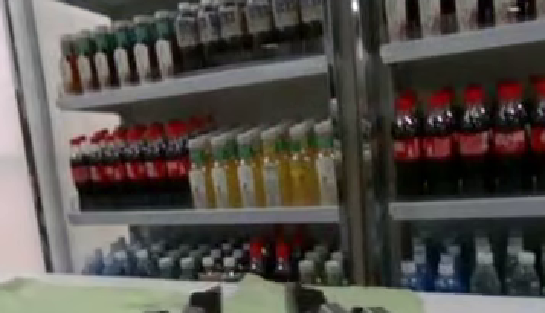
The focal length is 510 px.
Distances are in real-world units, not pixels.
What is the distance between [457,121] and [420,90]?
272 millimetres

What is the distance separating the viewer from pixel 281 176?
51.02 inches

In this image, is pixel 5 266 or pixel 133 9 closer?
pixel 133 9

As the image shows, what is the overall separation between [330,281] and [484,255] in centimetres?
36.1

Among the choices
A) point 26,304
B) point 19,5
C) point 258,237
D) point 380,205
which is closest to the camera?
point 26,304

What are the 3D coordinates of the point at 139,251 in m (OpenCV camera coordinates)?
(-0.399, 0.284, 1.482)

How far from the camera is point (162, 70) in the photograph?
1.42 metres

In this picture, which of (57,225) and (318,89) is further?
(57,225)

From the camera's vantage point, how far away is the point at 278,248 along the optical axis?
133.2cm

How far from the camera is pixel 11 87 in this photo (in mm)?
2401

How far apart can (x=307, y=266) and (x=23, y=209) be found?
5.886 feet

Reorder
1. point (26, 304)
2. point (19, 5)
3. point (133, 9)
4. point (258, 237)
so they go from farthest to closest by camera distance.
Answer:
point (19, 5)
point (133, 9)
point (258, 237)
point (26, 304)

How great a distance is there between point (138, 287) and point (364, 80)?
2.308 ft

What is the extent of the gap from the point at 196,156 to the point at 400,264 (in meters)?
0.60

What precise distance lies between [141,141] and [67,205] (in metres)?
1.10

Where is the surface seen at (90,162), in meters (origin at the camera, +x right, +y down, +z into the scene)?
(-0.553, 0.019, 1.510)

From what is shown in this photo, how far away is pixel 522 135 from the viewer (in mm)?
1089

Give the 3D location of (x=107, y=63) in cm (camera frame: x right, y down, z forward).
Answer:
(-49.1, -27.5, 149.6)

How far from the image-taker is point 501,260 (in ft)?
4.02

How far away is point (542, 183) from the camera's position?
109.9 cm

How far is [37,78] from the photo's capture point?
2335 mm

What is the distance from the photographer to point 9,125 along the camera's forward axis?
7.989ft

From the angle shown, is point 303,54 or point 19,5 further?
point 19,5
